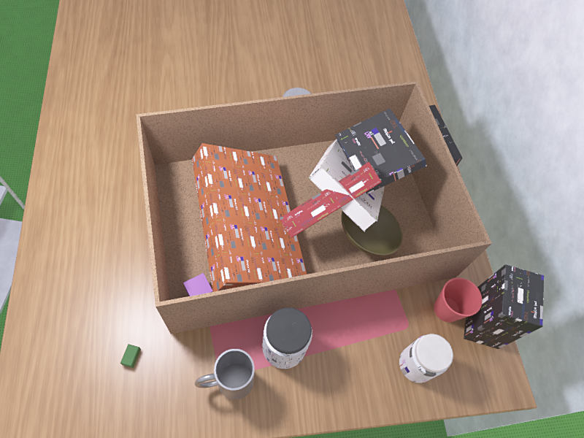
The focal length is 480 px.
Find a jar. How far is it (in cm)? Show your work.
Position in the image: (425, 358)
Edges: (416, 340), (435, 376)
Span in pixels = sqrt((435 - 416)^2 + (376 - 340)^2) = 41 px
True span: about 6.8 cm
Depth = focal length * true span / span in pixels = 480 * 6.8 / 41 = 79.6 cm
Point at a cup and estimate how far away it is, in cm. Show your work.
Position in the image: (458, 300)
Edges: (434, 306), (479, 291)
Span in pixels = sqrt((479 - 434)^2 + (306 - 291)^2) = 47 px
True span: about 9.0 cm
Depth = focal length * true span / span in pixels = 480 * 9.0 / 47 = 91.9 cm
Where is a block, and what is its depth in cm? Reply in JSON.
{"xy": [131, 355], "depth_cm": 87.0}
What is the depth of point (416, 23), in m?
1.74
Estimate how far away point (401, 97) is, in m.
1.07
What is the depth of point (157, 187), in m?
1.06
